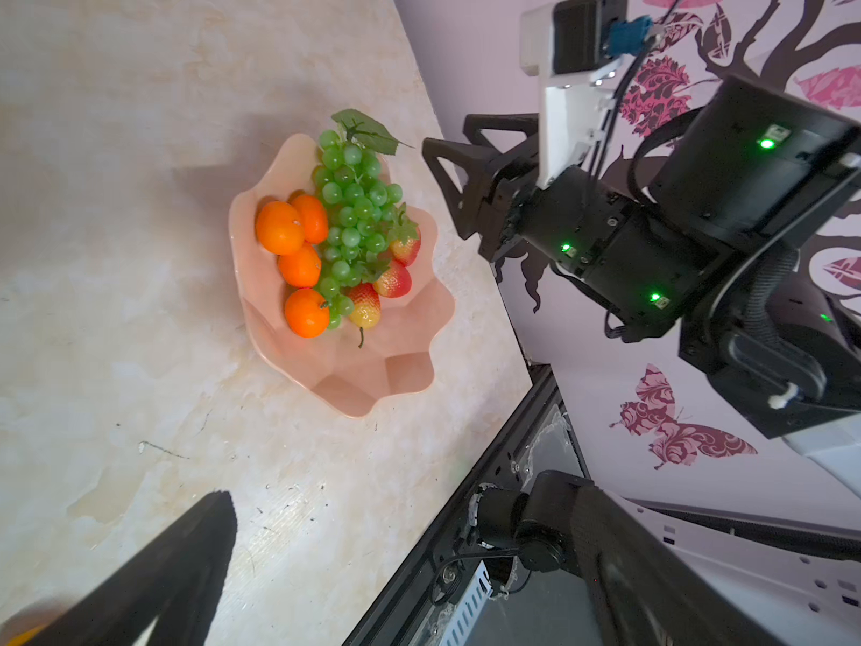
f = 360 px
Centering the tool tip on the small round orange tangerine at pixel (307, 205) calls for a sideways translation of 8 centimetres left.
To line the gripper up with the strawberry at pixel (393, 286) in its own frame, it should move 1 centimetre left and 6 centimetres down.
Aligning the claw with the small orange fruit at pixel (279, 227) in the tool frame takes 10 centimetres left and 1 centimetre up.
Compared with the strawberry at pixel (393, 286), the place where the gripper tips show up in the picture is lower.
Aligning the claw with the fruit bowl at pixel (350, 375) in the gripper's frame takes 5 centimetres left and 12 centimetres down.
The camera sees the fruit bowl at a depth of 35 centimetres.
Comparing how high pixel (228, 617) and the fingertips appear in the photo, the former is lower.
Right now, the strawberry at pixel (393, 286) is 30 centimetres from the gripper tips.
